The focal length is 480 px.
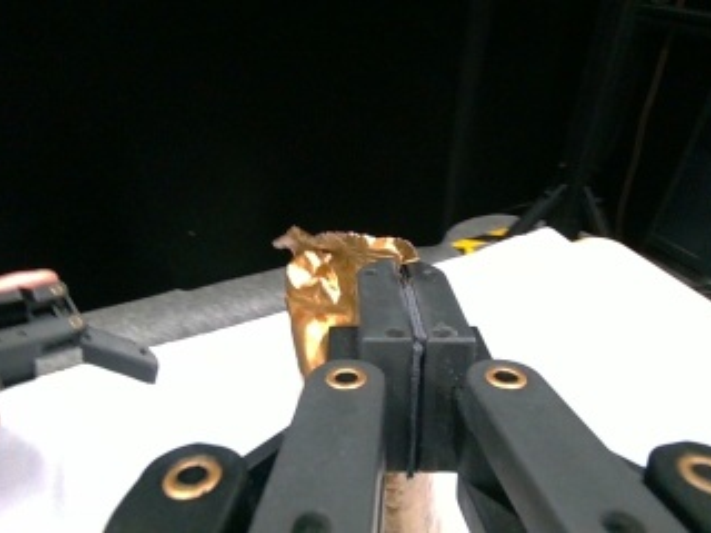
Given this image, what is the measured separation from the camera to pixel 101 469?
272 millimetres

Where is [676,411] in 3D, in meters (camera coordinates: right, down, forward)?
(0.200, 0.091, 0.298)

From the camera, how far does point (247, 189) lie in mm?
1032

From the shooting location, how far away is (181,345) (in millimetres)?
348

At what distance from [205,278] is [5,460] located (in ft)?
2.734

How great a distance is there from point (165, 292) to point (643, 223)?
1272 millimetres

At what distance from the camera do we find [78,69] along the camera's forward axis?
78.5 centimetres

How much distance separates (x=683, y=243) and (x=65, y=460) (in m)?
1.570

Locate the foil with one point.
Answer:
(332, 276)

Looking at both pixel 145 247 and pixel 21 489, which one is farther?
pixel 145 247

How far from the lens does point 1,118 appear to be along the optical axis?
2.535 ft

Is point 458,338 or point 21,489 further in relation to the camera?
point 21,489

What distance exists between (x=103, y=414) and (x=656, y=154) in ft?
4.466

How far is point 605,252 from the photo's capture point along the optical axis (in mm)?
464

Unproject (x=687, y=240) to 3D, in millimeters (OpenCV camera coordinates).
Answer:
(945, -73, 1362)

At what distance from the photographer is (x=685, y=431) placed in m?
0.287

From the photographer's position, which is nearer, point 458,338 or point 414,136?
point 458,338

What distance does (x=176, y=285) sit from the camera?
106.6cm
